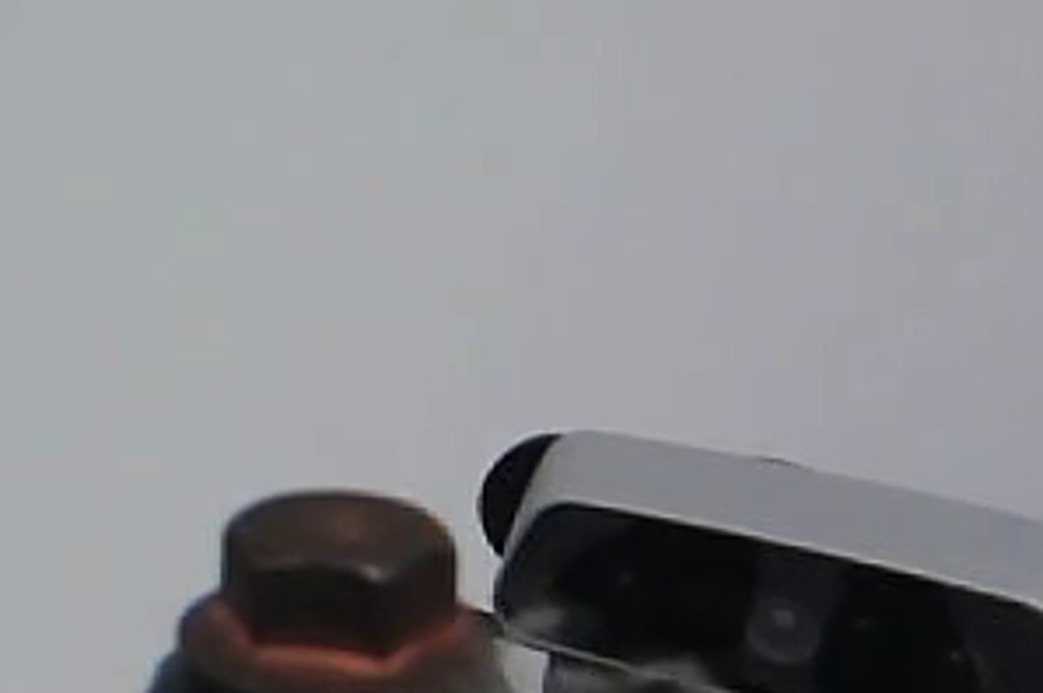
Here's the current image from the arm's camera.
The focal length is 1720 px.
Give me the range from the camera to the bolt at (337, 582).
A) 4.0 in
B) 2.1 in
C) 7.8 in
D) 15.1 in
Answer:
A
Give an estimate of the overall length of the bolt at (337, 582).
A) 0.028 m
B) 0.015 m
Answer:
B
